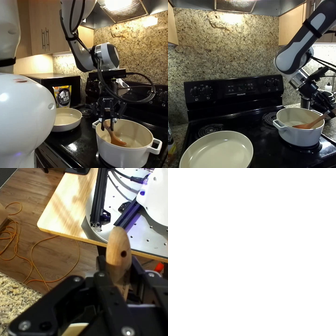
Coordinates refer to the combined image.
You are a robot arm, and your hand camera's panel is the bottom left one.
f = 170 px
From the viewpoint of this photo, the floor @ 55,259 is 1438 millimetres away.
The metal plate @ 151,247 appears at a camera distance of 406 millimetres.
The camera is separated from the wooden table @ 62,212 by 506 millimetres.
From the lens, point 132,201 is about 443 millimetres away.
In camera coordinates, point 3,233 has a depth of 1641 millimetres.
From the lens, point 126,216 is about 433 millimetres away.
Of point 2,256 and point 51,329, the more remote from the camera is point 2,256.
